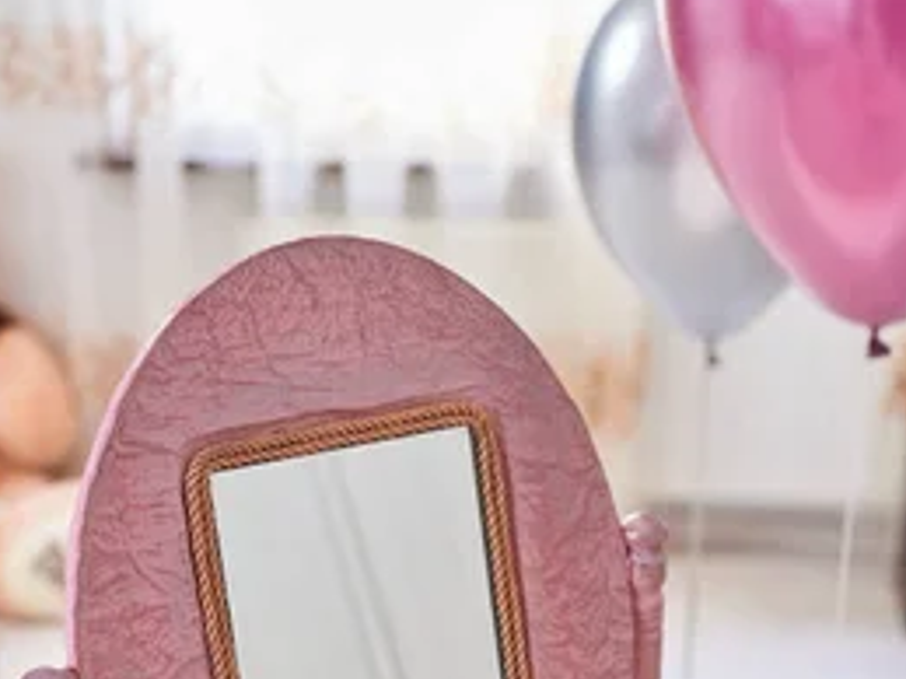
Find the depth of the silver balloon located at (662,180). Measure in m.
Answer: About 2.99m
